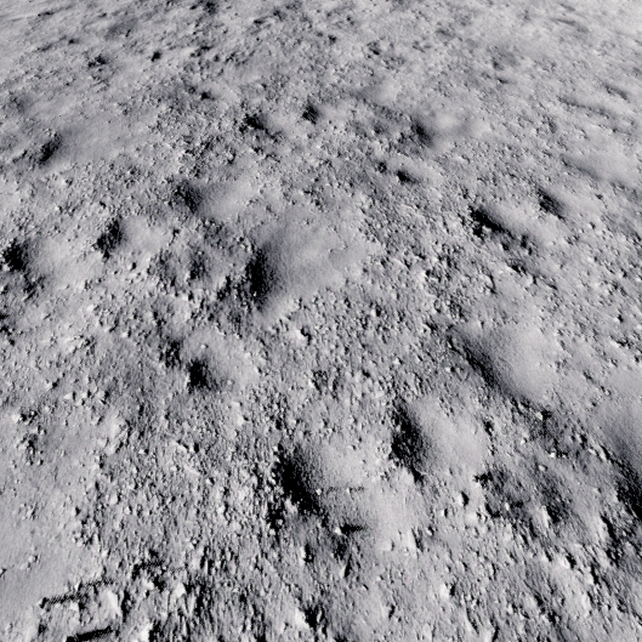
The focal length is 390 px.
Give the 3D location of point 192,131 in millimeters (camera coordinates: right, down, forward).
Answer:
(-2119, -3112, 6289)

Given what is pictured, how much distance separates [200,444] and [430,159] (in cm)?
524

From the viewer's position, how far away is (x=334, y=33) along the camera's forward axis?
9406 millimetres

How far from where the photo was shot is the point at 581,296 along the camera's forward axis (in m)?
4.50

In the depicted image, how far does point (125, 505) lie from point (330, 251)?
131 inches

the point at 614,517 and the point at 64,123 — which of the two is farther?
the point at 64,123

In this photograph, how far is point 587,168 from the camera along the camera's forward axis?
5.99m

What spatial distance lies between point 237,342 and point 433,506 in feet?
7.57

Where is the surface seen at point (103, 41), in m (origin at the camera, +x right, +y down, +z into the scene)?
(-4.84, -6.21, 8.44)

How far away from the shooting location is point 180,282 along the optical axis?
14.3ft

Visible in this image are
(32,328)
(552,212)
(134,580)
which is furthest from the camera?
(552,212)

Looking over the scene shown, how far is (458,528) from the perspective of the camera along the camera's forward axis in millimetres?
3099

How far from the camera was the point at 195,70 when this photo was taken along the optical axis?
771 cm

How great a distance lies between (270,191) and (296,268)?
4.99 ft

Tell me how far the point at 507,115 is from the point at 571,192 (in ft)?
7.37

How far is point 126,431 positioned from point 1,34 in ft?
34.2

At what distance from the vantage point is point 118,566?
2.82 m

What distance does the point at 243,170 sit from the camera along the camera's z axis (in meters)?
5.67

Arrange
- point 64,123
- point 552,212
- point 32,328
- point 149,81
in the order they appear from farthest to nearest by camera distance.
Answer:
point 149,81
point 64,123
point 552,212
point 32,328

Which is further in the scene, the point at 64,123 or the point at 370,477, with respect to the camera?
the point at 64,123

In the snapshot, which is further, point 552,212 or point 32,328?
point 552,212

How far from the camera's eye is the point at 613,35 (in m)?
9.13

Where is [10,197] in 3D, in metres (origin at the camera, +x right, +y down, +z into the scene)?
(-4.13, -1.65, 5.04)
